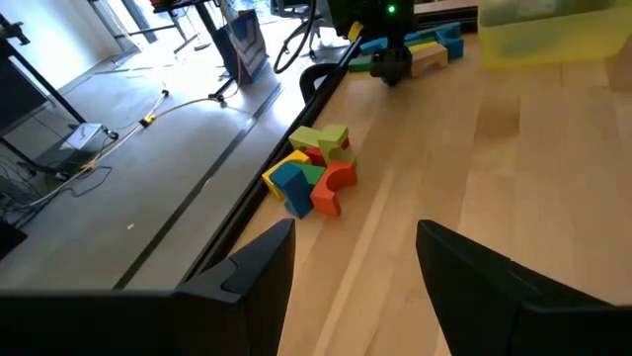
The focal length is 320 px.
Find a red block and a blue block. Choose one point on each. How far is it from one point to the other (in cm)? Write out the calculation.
Red block: at (339, 178), depth ≈ 39.1 cm
Blue block: at (288, 178), depth ≈ 35.4 cm
Gap in the image plane ≈ 5.8 cm
Depth gap = 39.1 - 35.4 = 3.7 cm
Total distance = √(gap in the image plane² + depth gap²) = √(5.8² + 3.7²) = 6.9 cm
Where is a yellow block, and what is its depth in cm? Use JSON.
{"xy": [301, 156], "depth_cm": 42.3}
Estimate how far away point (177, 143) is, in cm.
247.6
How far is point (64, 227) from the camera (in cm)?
210.2
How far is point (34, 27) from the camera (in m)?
3.492
